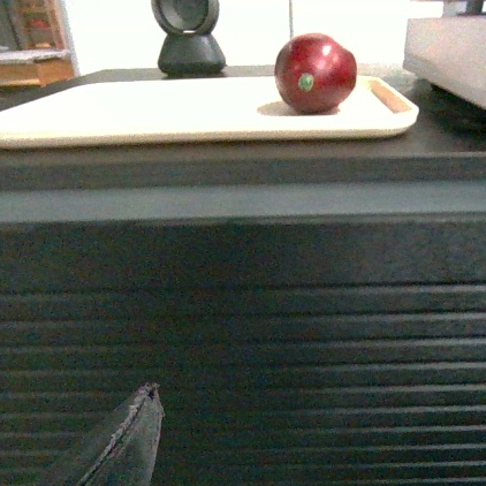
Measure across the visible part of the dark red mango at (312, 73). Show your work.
Physical size ≈ 6.4 cm
Edge pixels: (274, 73), (357, 73)
Size in the image = 357 − 274 = 83 px
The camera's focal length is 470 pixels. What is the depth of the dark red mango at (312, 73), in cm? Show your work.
Depth = focal length × physical size / size in the image = 470 × 6.4 / 83 = 36.2 cm
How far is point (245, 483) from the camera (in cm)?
39.9
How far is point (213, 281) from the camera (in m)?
0.306
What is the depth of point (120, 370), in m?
0.344
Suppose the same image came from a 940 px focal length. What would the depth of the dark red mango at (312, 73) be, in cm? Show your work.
Depth = focal length × physical size / size in the image = 940 × 6.4 / 83 = 72.5 cm
